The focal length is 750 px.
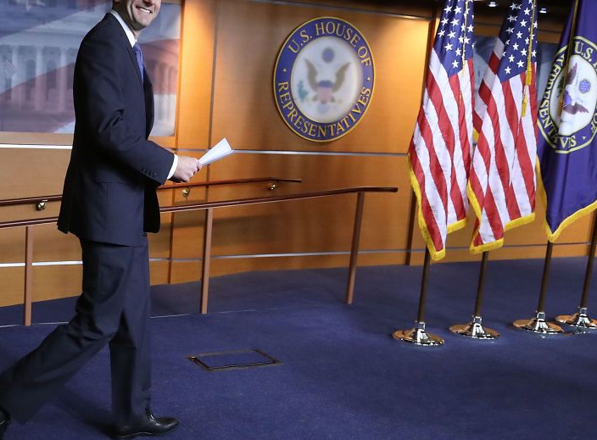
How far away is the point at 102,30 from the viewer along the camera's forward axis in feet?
8.02

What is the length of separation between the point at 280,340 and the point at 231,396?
86 cm

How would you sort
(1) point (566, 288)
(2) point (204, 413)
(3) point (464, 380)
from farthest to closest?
(1) point (566, 288) > (3) point (464, 380) > (2) point (204, 413)

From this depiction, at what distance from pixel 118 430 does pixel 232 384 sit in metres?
0.78

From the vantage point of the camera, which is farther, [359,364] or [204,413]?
[359,364]

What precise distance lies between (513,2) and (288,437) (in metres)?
2.69

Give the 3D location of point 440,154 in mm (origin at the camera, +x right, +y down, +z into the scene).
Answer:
(773, -356, 4065)

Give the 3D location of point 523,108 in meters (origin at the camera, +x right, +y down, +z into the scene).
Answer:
(1.26, -0.62, 4.17)

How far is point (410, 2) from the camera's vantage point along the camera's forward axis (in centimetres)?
640

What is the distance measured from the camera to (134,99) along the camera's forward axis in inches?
99.0

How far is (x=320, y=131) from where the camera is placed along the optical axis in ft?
20.6

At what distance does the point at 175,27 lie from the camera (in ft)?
18.4

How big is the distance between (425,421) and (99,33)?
2.06 metres

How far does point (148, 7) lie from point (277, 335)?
7.50ft

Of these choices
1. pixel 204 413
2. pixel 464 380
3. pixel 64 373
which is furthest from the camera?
pixel 464 380

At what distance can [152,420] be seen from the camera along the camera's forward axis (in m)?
2.85

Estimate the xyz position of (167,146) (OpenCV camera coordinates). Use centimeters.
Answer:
(-101, -57, 574)

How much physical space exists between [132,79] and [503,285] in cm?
429

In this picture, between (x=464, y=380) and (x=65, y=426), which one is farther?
(x=464, y=380)

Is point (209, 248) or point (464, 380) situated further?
point (209, 248)

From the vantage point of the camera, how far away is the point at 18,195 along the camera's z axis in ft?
17.4

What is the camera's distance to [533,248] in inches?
294

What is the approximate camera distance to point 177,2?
5.57 meters
